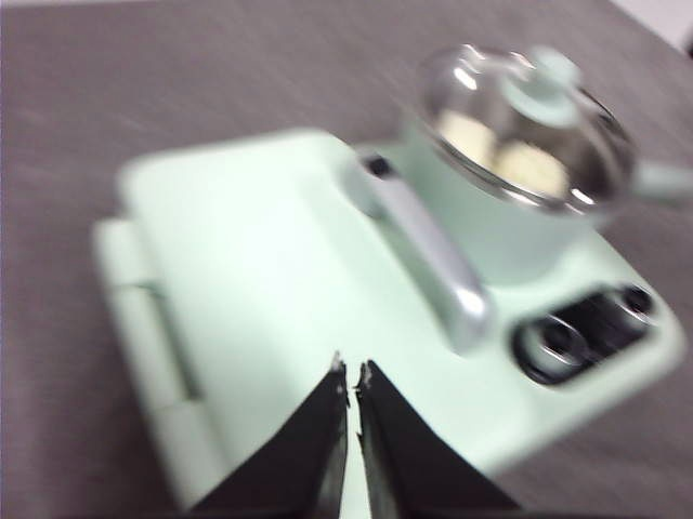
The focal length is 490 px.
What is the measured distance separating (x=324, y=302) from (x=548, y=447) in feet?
0.671

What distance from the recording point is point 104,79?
0.503m

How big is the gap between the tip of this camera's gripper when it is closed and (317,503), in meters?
0.046

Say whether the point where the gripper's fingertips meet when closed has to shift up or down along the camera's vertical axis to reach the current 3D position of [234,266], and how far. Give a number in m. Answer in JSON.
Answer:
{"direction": "up", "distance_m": 0.026}

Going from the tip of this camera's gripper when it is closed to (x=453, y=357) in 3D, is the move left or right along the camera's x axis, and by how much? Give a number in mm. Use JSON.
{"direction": "right", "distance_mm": 54}

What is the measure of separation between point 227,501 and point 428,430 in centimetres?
3.6

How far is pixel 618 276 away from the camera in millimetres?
397

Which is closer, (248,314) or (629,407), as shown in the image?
(248,314)

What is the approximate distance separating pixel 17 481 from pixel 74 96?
35.7cm

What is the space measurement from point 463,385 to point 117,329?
0.238 metres

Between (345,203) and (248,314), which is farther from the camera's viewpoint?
(345,203)

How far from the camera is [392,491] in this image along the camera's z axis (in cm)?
7.7

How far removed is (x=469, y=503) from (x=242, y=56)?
1.957 feet

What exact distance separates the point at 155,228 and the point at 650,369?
341 millimetres

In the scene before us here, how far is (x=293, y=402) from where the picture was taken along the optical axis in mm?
245

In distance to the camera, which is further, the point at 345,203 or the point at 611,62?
the point at 611,62

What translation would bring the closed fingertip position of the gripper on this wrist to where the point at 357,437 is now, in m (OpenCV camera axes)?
(0.001, 0.058, 0.121)

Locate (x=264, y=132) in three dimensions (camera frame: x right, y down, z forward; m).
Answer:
(-0.092, -0.131, 0.506)

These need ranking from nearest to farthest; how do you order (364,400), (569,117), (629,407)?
(364,400), (569,117), (629,407)

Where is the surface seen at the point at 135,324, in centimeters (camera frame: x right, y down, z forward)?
(-12.0, 3.6, 27.2)

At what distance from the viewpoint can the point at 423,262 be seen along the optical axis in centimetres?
28.1

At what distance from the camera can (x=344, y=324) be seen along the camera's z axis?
0.911 feet

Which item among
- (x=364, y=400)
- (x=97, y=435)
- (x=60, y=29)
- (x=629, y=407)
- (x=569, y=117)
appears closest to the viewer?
(x=364, y=400)

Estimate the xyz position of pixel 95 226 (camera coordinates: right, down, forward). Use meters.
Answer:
(-0.206, -0.027, 0.393)

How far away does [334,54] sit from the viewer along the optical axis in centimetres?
62.0

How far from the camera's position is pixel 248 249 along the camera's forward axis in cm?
29.8

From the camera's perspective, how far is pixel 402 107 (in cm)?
58.3
